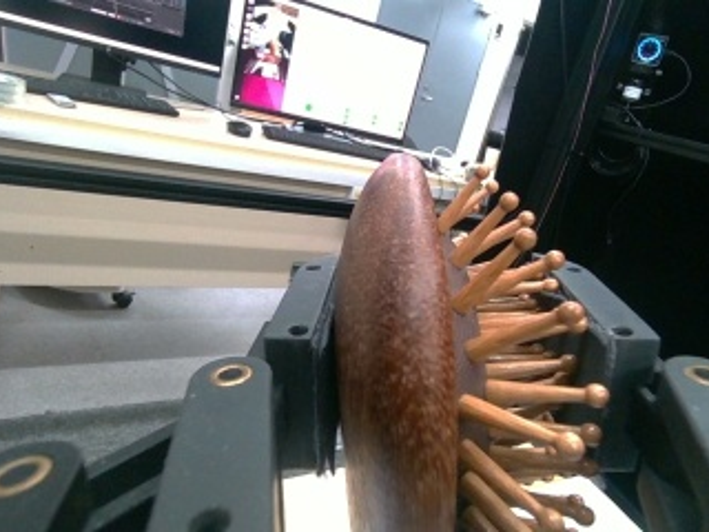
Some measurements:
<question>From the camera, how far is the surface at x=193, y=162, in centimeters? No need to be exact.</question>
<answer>It's 118 centimeters away.</answer>
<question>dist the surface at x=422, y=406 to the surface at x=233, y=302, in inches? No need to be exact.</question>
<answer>roughly 78 inches</answer>
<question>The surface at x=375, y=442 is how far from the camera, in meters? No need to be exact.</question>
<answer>It's roughly 0.07 meters from the lens.</answer>
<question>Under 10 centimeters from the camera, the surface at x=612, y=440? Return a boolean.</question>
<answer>true</answer>
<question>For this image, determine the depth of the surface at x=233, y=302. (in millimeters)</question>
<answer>Looks like 1984 millimeters.</answer>
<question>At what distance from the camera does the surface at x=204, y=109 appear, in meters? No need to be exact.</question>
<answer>That's 1.61 meters.</answer>
